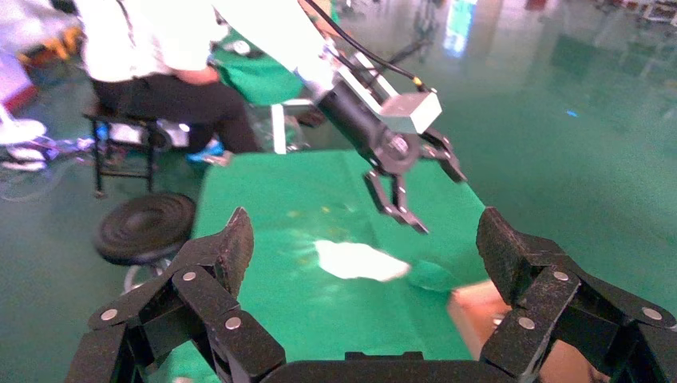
depth reading for pixel [174, 164]: 2.13 m
measured depth of pixel [50, 256]: 1.53 m
pixel [52, 252] → pixel [460, 132] length: 2.47 m
nearest pick (pixel [165, 159], pixel [460, 132]): pixel [165, 159]
